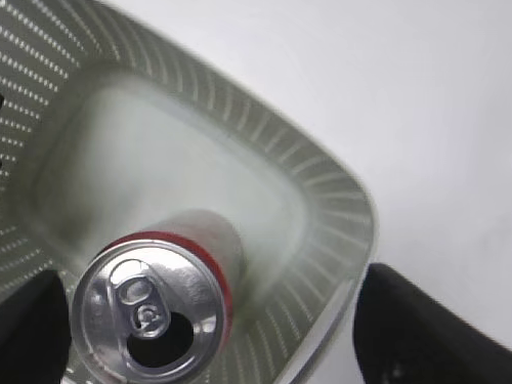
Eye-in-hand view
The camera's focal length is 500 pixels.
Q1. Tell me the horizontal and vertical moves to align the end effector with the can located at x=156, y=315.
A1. left by 1.8cm, down by 2.9cm

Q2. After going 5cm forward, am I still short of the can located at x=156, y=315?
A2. nope

